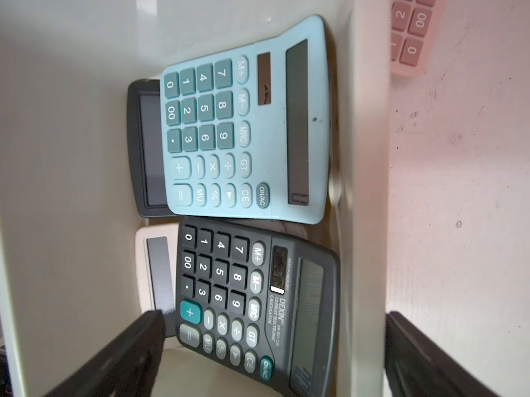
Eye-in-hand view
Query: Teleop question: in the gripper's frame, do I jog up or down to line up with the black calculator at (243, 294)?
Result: Down
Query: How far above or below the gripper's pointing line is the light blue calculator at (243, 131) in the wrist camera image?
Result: 2.2 inches up
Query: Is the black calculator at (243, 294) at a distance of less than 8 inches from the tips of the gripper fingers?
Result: Yes
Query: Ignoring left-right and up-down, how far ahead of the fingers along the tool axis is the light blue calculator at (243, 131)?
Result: About 4.1 inches
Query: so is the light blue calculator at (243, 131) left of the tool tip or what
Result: Yes
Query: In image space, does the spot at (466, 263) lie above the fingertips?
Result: Yes
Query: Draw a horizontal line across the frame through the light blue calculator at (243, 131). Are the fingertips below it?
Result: Yes
